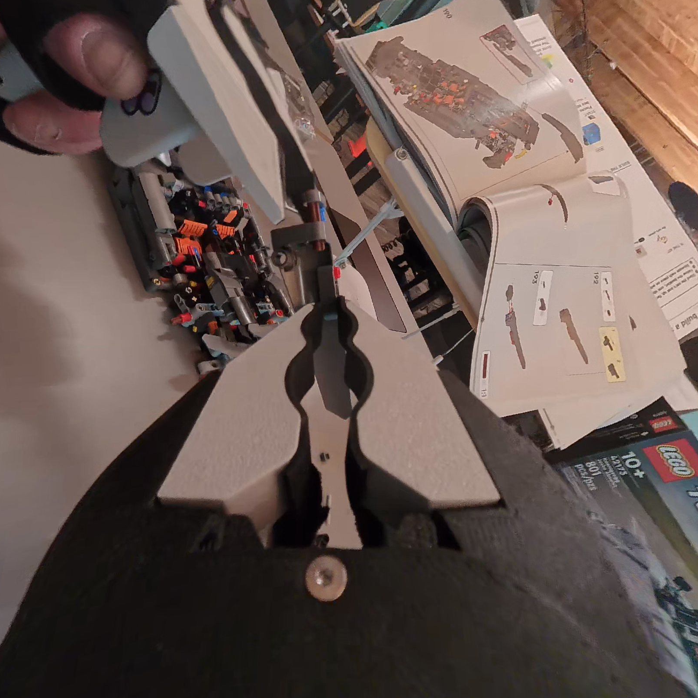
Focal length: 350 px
[INFO] pixel (456, 539) distance to camera: 61 mm
[INFO] pixel (16, 33) depth (from camera): 100 mm
[INFO] depth to pixel (49, 74): 110 mm
[INFO] pixel (231, 120) depth: 108 mm
[INFO] pixel (680, 109) minus pixel (319, 224) depth: 4436 mm
[INFO] pixel (527, 82) z-depth: 386 mm
